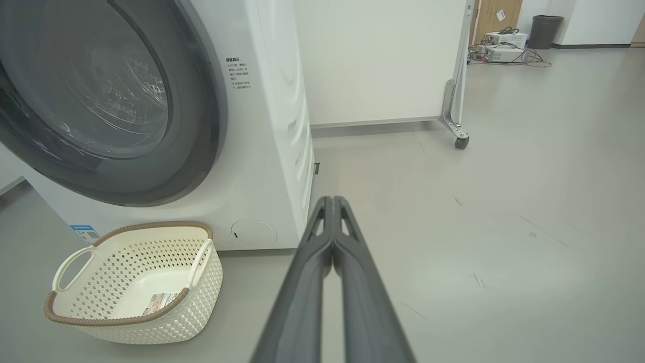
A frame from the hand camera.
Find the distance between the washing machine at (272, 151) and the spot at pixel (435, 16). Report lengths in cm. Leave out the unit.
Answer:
78.6
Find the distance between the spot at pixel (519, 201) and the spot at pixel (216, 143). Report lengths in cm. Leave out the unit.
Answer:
80.6
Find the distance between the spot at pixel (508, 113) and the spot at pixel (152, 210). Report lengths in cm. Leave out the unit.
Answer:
146.1
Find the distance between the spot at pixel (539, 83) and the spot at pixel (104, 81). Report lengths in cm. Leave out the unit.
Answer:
204.1
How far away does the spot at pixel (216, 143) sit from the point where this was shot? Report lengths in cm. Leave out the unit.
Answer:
38.6
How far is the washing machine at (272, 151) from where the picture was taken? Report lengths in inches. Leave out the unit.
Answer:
17.1
